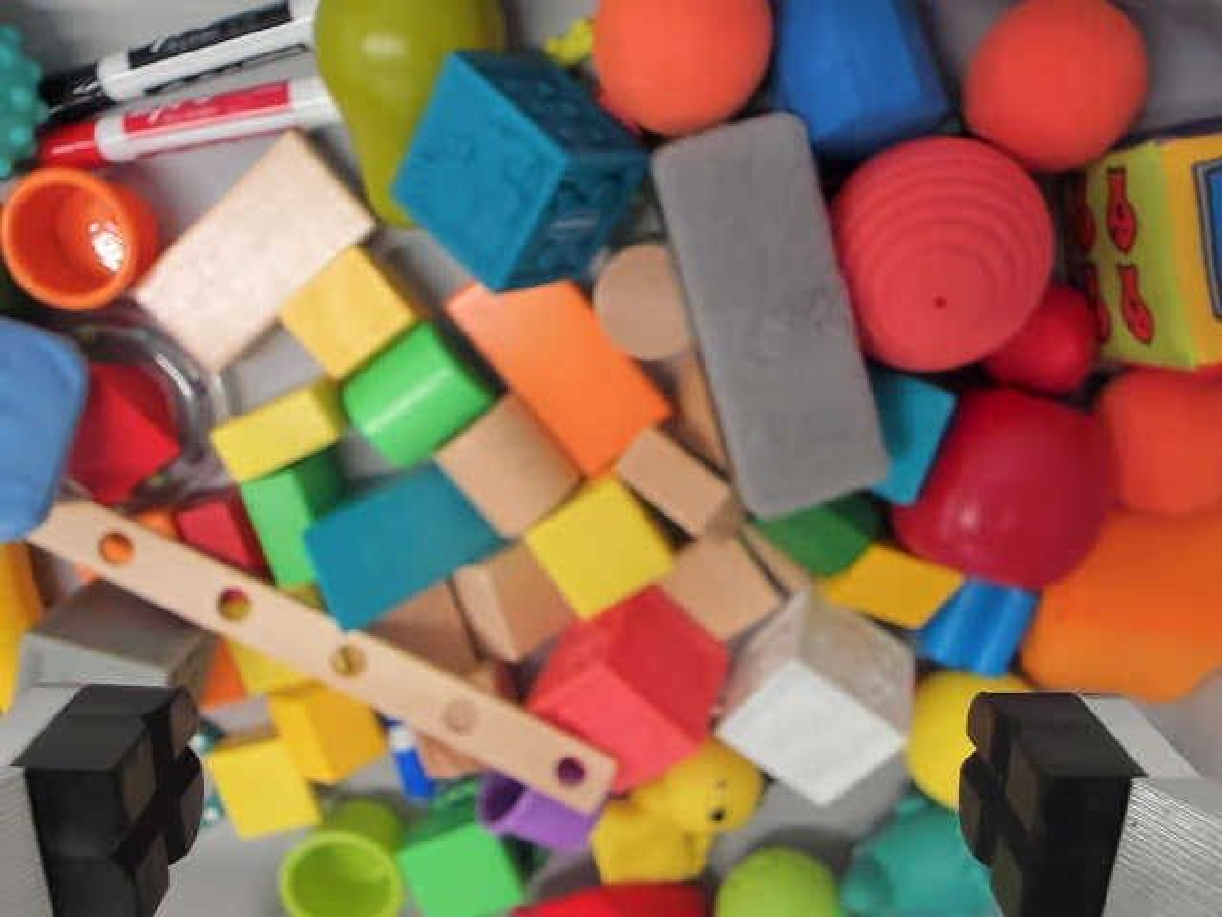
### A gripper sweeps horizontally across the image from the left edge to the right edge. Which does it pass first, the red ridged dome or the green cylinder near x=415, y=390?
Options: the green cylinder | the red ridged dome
the green cylinder

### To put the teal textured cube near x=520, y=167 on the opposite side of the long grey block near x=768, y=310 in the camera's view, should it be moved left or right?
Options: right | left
right

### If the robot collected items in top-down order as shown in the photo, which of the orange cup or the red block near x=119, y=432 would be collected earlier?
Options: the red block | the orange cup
the orange cup

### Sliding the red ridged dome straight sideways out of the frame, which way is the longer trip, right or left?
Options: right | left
left

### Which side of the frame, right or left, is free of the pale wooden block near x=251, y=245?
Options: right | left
right

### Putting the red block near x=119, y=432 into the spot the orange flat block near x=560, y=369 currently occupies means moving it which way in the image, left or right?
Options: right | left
right

